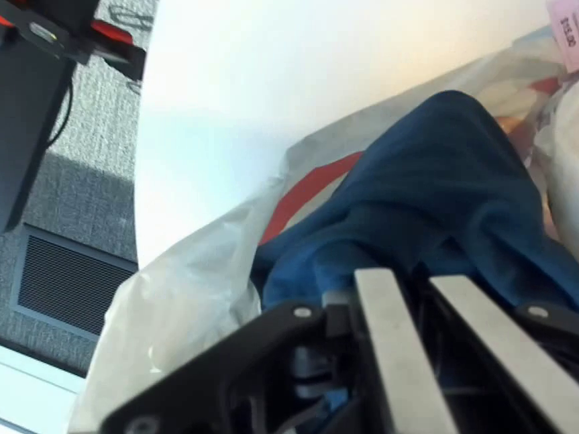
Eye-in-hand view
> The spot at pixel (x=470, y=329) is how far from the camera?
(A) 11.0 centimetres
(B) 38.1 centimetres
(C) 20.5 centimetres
(A)
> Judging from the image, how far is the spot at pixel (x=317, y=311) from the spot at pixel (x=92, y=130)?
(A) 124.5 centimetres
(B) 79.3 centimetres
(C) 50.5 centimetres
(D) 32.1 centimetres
(A)
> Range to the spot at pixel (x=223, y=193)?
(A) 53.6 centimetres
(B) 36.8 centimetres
(B)
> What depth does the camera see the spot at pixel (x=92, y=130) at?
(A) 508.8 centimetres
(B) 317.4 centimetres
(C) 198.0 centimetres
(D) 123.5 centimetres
(D)
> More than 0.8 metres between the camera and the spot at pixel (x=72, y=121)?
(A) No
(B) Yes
(B)
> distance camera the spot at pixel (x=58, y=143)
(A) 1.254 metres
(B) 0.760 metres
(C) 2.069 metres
(A)
